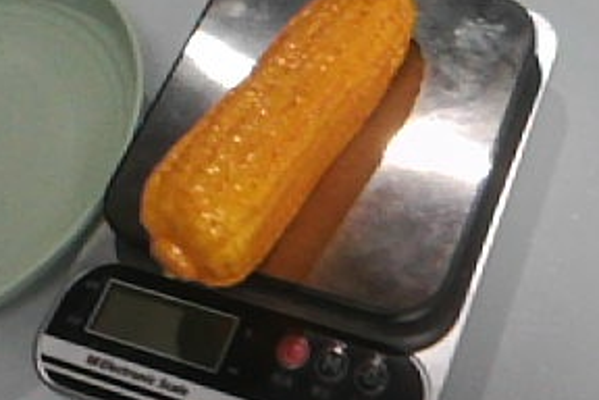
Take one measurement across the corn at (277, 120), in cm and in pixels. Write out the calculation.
True span ≈ 4.1 cm
Edges: (237, 87), (330, 164)
Apparent span = √((330 - 237)² + (164 - 87)²) = 121 px
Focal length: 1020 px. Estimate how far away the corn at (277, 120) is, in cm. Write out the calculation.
Distance from the camera = focal length · true span / apparent span = 1020 · 4.1 / 121 = 34.6 cm
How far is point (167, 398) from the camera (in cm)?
35.0
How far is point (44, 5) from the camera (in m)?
0.470
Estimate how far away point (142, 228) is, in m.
0.370
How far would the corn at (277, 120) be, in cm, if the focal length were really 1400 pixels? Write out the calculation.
Distance from the camera = focal length · true span / apparent span = 1400 · 4.1 / 121 = 47.4 cm
